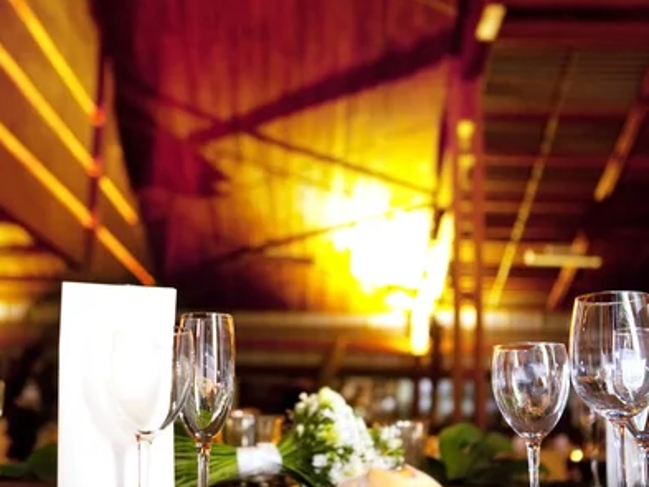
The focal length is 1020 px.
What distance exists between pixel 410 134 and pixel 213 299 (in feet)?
8.58

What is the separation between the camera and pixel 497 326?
1088cm

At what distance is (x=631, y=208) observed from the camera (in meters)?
8.62

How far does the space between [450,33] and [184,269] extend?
3.09 meters

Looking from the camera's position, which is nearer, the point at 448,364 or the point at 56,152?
the point at 56,152

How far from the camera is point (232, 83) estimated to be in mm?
6098

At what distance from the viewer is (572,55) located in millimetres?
6276

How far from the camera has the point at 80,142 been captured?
5.87 metres

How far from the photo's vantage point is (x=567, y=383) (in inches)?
47.0

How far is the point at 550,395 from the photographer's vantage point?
1.18 metres

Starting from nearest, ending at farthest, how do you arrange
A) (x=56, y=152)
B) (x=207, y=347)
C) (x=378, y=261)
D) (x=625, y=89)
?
(x=207, y=347) → (x=56, y=152) → (x=625, y=89) → (x=378, y=261)

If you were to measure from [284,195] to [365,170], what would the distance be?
656mm

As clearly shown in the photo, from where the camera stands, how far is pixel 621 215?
8.74m

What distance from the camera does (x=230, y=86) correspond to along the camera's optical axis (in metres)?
6.14

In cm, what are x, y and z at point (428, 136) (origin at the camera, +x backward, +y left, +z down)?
(-687, -69, -71)

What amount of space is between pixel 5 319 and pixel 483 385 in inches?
119

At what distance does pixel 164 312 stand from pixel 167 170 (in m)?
6.07

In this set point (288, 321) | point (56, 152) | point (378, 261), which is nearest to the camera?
point (56, 152)

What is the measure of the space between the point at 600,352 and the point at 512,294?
31.5 feet

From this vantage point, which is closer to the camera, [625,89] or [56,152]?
[56,152]

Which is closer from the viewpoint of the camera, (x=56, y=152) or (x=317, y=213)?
(x=56, y=152)

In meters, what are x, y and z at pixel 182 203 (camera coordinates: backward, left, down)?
(-7.37, 1.03, -0.29)

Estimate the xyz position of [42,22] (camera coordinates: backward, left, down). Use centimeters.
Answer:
(-500, 138, -108)
